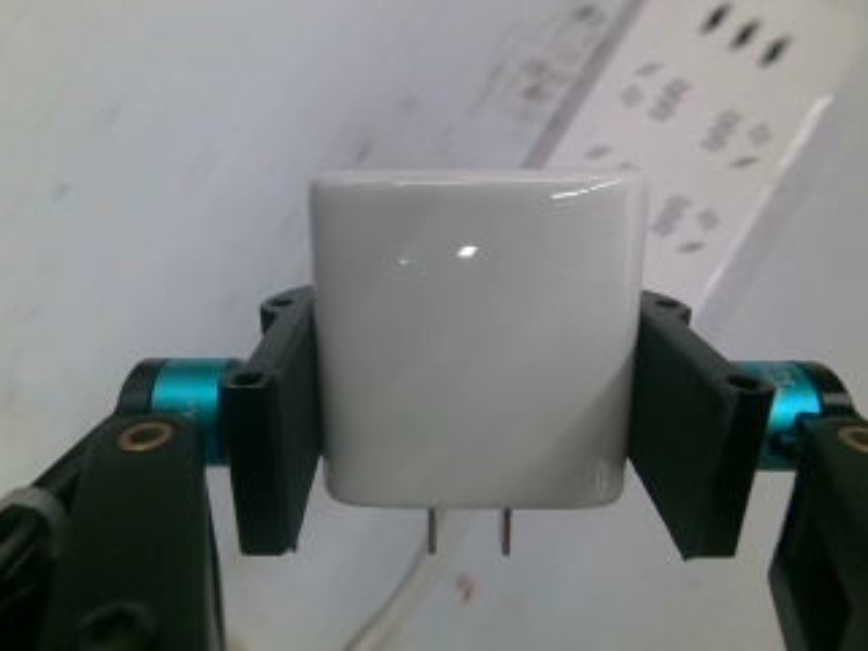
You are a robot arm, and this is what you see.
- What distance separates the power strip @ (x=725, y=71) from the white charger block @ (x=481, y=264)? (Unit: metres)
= 0.225
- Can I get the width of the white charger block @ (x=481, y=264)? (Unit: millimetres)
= 49
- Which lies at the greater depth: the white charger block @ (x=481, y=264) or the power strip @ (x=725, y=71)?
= power strip
